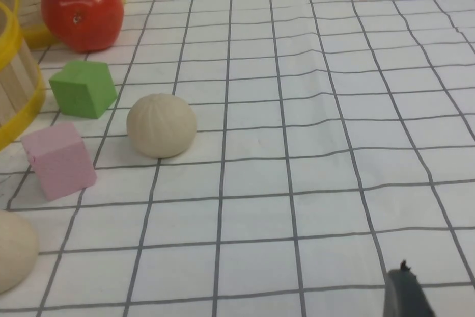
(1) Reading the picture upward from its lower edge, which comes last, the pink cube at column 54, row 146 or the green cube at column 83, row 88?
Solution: the green cube
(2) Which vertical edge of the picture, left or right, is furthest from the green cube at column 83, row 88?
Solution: right
